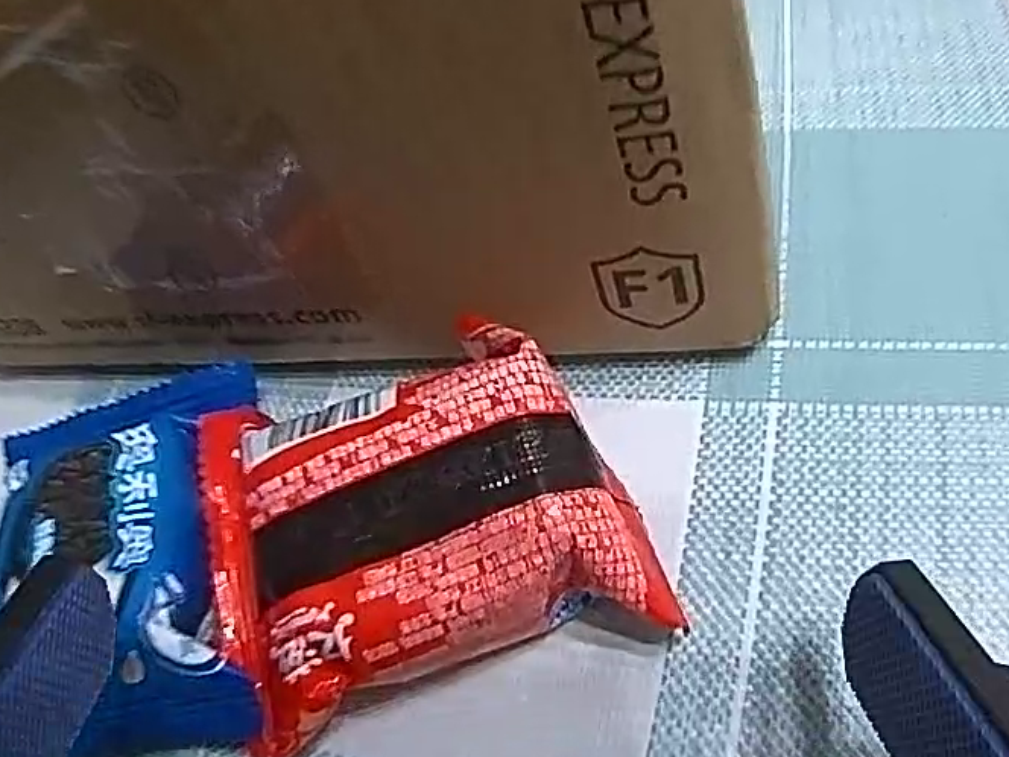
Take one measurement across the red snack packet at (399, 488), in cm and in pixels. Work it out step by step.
True span ≈ 4.4 cm
Edge pixels: (368, 394), (459, 662)
Span in the image = √((459 − 368)² + (662 − 394)²) = 283 px
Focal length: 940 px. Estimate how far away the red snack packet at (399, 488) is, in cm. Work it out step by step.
Distance = focal length × true span / span in the image = 940 × 4.4 / 283 = 14.6 cm
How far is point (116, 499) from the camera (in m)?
0.152
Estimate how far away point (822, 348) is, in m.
0.164
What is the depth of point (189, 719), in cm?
13.9
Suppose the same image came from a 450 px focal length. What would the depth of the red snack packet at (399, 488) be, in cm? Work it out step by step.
Distance = focal length × true span / span in the image = 450 × 4.4 / 283 = 7.0 cm
